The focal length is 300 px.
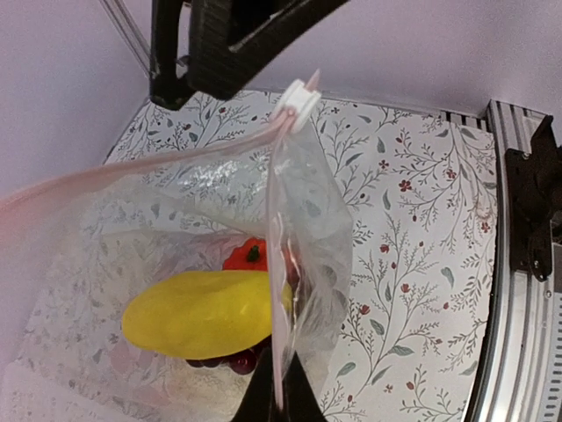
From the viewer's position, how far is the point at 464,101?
1.493ft

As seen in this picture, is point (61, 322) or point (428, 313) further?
point (61, 322)

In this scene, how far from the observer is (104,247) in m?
0.449

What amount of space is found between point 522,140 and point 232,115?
0.520 m

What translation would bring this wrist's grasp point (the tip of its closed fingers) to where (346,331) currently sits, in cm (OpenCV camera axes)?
(7.9, 9.3, 22.8)

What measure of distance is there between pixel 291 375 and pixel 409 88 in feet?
1.762

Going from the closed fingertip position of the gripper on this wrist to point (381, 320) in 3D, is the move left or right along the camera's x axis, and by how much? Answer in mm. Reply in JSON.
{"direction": "right", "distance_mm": 120}

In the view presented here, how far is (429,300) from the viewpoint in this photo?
316 mm

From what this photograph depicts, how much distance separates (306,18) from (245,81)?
0.029 meters

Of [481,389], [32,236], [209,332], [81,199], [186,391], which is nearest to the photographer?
[209,332]

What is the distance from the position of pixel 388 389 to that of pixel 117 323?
379mm

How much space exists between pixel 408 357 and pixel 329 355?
0.093m

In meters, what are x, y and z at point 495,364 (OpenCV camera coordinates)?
(0.259, 0.187, 0.257)

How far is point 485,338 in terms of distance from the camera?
10.97 inches

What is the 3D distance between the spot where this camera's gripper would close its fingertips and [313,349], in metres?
0.254

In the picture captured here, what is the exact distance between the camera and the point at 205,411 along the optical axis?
0.302 metres

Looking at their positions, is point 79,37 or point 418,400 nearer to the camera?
point 418,400

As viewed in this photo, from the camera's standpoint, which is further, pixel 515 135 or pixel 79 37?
pixel 79 37

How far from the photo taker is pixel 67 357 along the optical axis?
367mm

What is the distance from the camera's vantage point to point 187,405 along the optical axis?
308mm

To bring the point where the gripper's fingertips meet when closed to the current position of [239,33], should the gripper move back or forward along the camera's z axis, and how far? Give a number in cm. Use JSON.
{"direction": "back", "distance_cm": 1.9}

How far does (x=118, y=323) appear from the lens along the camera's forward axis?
0.380 metres

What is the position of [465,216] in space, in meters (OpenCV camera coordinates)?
(0.254, 0.013, 0.352)

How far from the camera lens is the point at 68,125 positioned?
469mm

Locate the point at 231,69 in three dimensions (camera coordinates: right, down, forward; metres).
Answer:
(-0.013, -0.038, 0.077)

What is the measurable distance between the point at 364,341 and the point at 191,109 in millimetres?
506

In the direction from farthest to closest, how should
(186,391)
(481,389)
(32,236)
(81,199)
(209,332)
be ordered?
1. (81,199)
2. (32,236)
3. (186,391)
4. (481,389)
5. (209,332)
